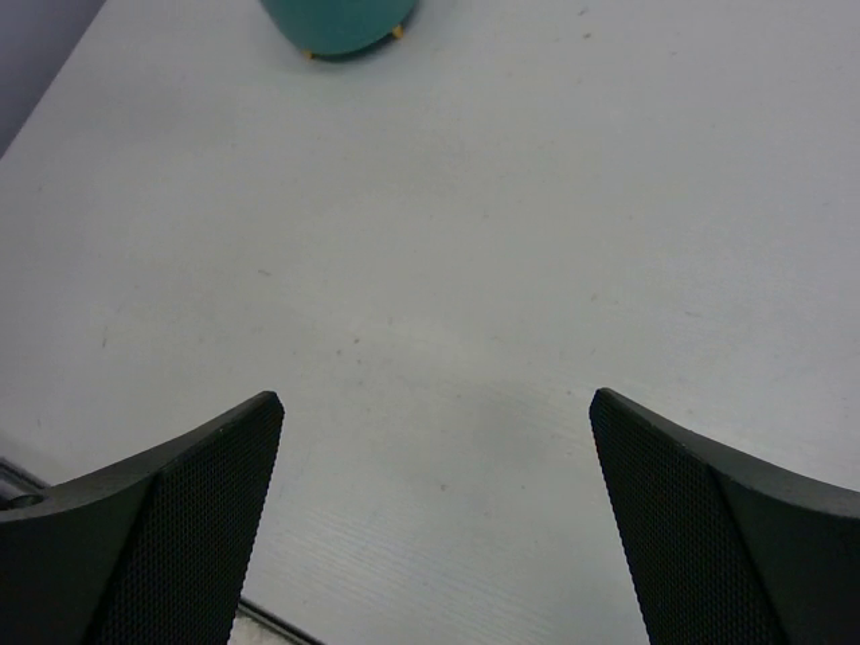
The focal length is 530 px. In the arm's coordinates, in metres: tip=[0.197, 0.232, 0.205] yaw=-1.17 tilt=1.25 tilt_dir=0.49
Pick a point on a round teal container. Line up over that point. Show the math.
Round teal container: pixel (327, 27)
Where the gripper would land: (522, 468)
Gap right in the picture: about -0.137 m
Gap up in the picture: about 0.359 m
Picture right, in the arm's axes = (cos(yaw), sin(yaw)) = (cos(-1.17), sin(-1.17)) = (0.390, -0.921)
Picture up, in the arm's axes = (-sin(yaw), cos(yaw)) = (0.921, 0.390)
Move = gap right * picture right + gap up * picture up = -0.137 * (0.390, -0.921) + 0.359 * (0.921, 0.390) = (0.277, 0.266) m
Goal = tip + move = (0.197, 0.232) + (0.277, 0.266) = (0.474, 0.498) m
Length of the move = sqrt(0.277^2 + 0.266^2) = 0.384 m
Already lined up (within 0.02 m)? 0.384 >= 0.02, so no
